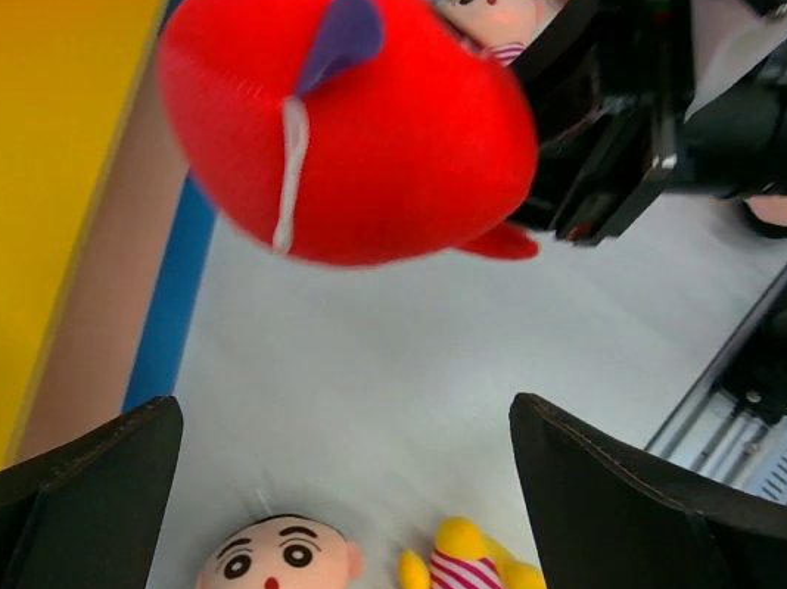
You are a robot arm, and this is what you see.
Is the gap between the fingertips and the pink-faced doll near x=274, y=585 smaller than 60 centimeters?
yes
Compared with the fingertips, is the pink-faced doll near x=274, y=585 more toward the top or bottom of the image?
bottom
